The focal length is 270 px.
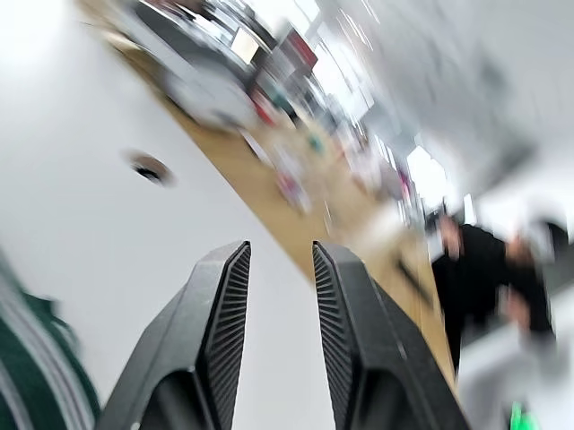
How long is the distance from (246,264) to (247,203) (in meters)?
0.33

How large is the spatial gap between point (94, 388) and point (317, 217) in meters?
0.48

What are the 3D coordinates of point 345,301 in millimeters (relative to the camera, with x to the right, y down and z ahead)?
(14, 17, 64)

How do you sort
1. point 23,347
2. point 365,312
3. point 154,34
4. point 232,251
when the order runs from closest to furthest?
point 365,312
point 232,251
point 23,347
point 154,34

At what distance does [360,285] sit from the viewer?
0.224 ft

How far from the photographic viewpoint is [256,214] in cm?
41.2

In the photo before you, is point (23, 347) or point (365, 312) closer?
point (365, 312)

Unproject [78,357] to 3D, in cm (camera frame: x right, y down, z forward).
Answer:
(-11.4, 7.0, 14.9)

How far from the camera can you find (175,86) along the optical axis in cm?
45.2

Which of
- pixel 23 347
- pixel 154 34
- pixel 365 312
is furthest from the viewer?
pixel 154 34

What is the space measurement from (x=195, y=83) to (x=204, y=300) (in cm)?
47.4

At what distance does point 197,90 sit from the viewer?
448 millimetres

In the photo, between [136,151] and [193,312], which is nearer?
[193,312]

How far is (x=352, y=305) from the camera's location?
0.06 meters

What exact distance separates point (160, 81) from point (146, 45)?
0.181 feet

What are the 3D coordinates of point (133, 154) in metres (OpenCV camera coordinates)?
(-0.173, -0.086, 0.309)

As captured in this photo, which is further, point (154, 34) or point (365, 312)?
point (154, 34)

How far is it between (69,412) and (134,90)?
0.43 meters

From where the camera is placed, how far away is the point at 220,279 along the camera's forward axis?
0.232 feet

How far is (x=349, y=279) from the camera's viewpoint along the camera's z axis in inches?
2.75

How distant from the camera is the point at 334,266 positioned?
75mm

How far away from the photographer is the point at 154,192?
29.1cm

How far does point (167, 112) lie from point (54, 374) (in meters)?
0.41
